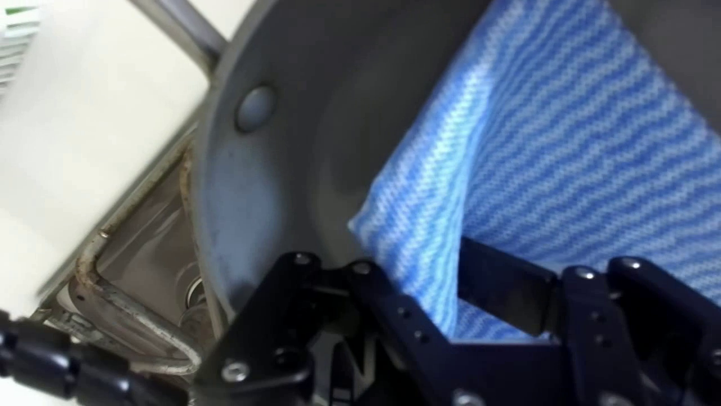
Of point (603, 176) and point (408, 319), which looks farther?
point (603, 176)

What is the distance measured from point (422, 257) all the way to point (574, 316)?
0.045 meters

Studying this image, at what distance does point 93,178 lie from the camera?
219 mm

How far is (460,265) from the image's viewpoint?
0.156 metres

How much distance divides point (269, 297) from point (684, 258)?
0.476 ft

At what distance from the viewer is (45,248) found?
0.253m

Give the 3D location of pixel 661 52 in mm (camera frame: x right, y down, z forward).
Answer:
(107, -54, 148)

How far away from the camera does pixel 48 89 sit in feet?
0.632

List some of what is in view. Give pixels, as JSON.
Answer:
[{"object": "towel", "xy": [562, 141]}]

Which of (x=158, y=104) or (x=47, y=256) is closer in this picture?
(x=158, y=104)

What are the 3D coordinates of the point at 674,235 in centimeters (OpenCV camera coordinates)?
(11.0, 1.1, 14.6)

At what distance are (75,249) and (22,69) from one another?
0.363 ft

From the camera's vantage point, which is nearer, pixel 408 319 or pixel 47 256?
pixel 408 319

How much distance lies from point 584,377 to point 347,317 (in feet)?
0.199

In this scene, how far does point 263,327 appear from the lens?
0.316 feet

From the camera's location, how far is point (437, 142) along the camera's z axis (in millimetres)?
127

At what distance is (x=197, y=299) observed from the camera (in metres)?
0.272

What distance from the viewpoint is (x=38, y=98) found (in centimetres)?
19.6
